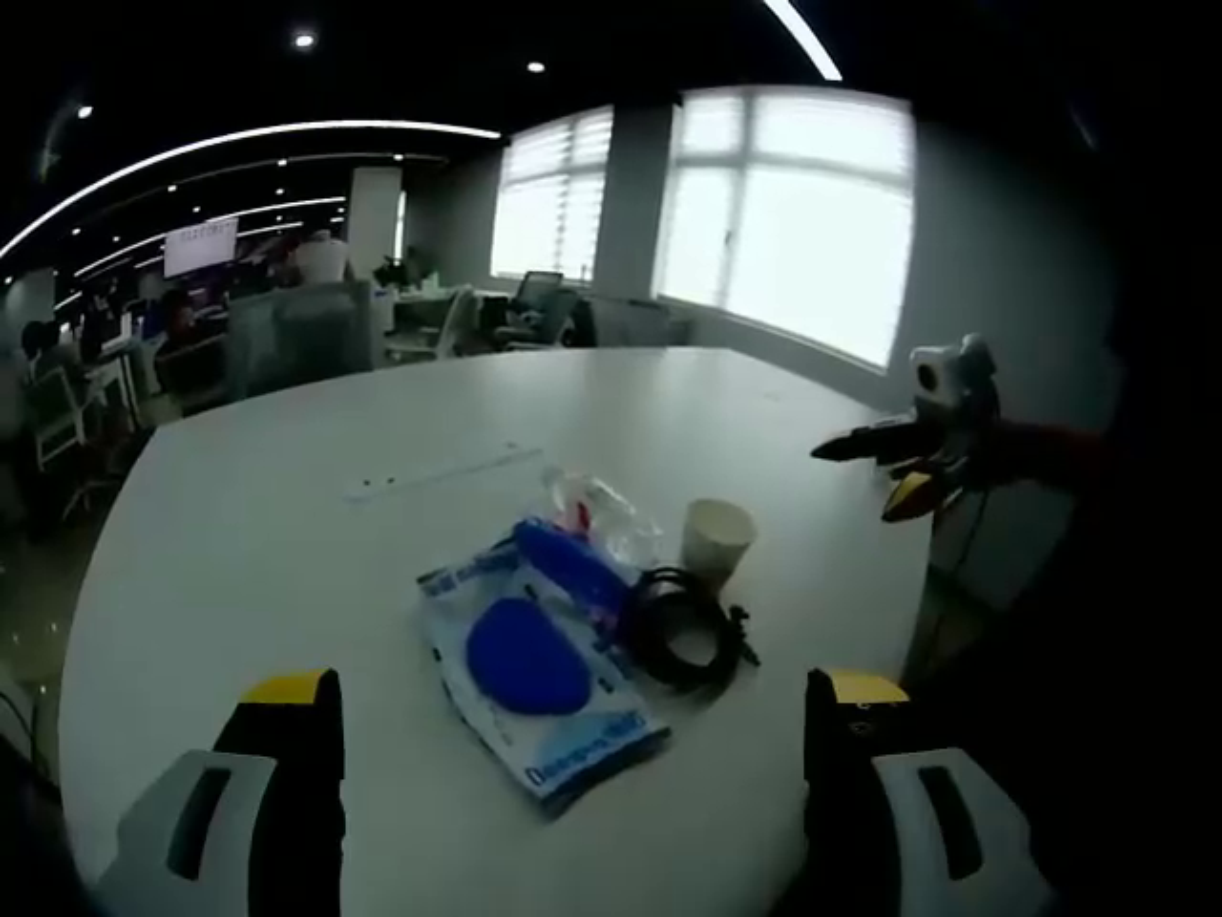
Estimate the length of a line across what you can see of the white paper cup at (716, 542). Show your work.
Physical span: about 6.1 cm
Endpoints: (685, 522), (740, 557)
Span in the image = sqrt((740 - 685)^2 + (557 - 522)^2) = 65 px
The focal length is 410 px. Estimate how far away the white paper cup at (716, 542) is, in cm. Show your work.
Distance = focal length * physical span / span in the image = 410 * 6.1 / 65 = 38.5 cm
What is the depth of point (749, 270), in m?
2.128
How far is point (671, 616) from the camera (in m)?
0.334
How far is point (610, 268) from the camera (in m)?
2.890
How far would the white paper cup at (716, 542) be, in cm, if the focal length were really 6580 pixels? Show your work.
Distance = focal length * physical span / span in the image = 6580 * 6.1 / 65 = 617.5 cm
